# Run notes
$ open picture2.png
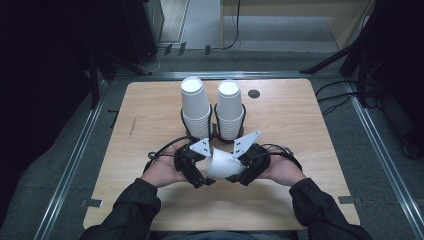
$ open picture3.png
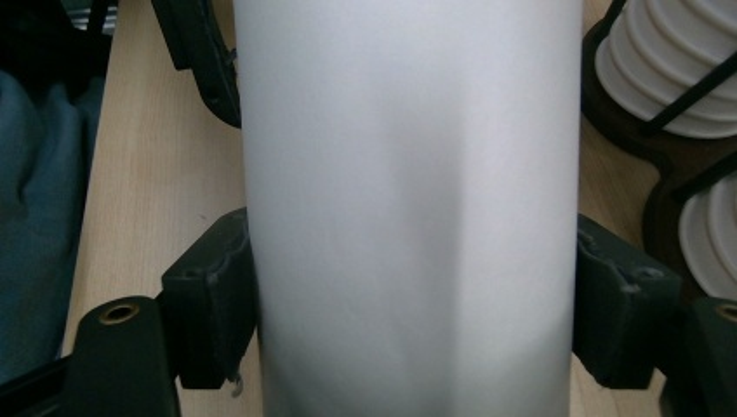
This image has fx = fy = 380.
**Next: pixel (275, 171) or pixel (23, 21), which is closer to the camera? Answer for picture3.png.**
Pixel (275, 171).

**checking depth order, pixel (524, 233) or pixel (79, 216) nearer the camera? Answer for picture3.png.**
Pixel (524, 233).

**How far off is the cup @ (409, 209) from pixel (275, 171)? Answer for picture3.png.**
Roughly 1.0 inches.

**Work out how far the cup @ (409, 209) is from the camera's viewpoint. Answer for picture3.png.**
Roughly 2.3 inches.

